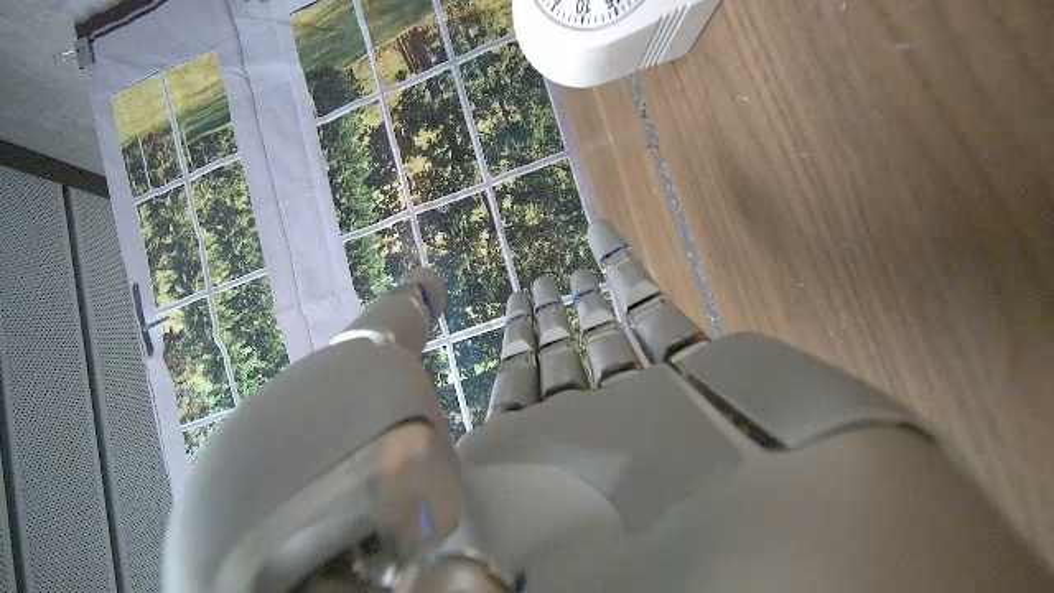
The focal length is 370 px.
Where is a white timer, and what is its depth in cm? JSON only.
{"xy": [618, 33], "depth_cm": 17.2}
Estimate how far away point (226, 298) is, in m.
0.646
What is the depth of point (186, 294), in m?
0.658
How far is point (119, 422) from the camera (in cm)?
117.0
